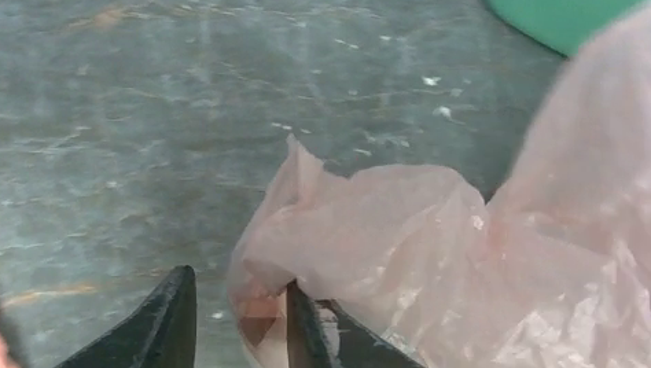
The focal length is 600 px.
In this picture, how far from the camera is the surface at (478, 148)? 18.2 inches
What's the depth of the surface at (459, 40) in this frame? 18.2 inches
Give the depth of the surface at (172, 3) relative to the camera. 14.8 inches
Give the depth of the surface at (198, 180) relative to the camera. 14.7 inches
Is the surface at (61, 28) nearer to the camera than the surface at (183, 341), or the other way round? the surface at (183, 341)
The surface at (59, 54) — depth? 13.6 inches
